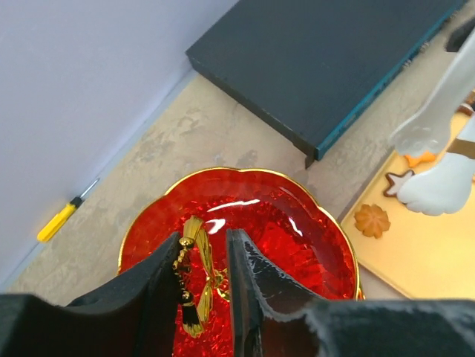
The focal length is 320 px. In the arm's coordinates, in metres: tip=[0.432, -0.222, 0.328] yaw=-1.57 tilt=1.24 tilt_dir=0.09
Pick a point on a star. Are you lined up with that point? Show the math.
Star: at (388, 193)
Going straight down, the gripper lands at: (277, 288)
Gap right in the image ≈ 0.154 m
Gap up in the image ≈ 0.114 m
Image right, in the arm's axes = (cos(yaw), sin(yaw)) = (cos(-1.57), sin(-1.57)) = (0.001, -1.000)
Image up, in the arm's axes = (-sin(yaw), cos(yaw)) = (1.000, 0.001)
Move = gap right × image right + gap up × image up = 0.154 × (0.001, -1.000) + 0.114 × (1.000, 0.001) = (0.114, -0.154) m
Goal = tip + move = (0.432, -0.222) + (0.114, -0.154) = (0.546, -0.376) m
Length of the move = √(0.114² + (-0.154)²) = 0.192 m
Lined up (within 0.02 m)? 0.192 ≥ 0.02, so no
